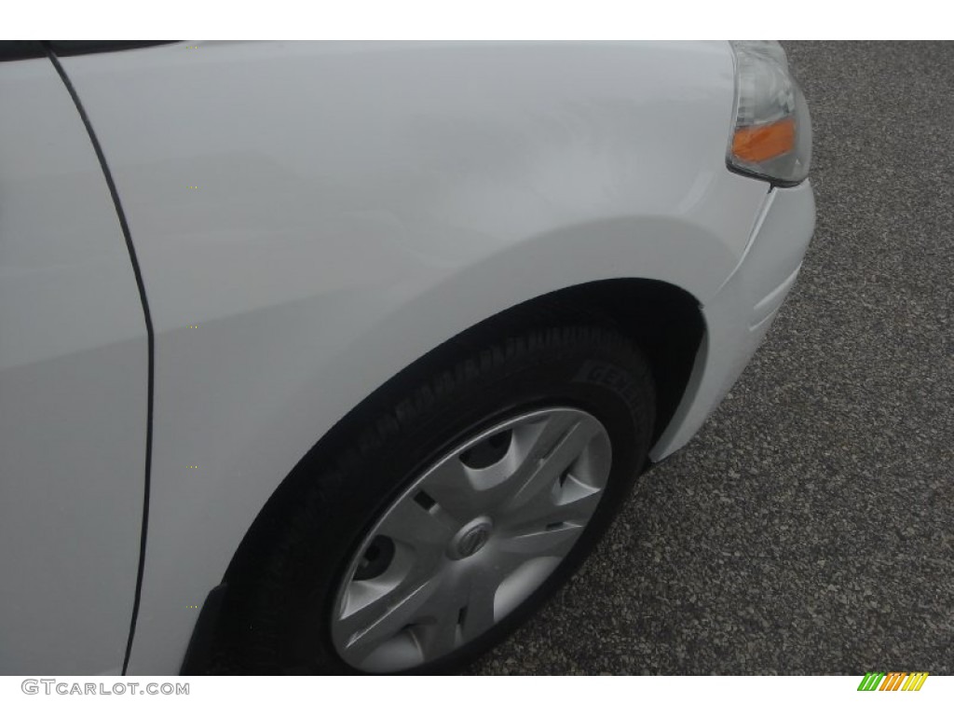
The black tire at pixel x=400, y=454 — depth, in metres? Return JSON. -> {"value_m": 1.42}
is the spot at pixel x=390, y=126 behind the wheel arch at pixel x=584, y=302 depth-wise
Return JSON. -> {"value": false}
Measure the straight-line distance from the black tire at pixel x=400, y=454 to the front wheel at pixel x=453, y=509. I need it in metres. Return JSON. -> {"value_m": 0.16}
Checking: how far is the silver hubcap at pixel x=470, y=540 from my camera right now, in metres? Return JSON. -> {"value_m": 1.61}
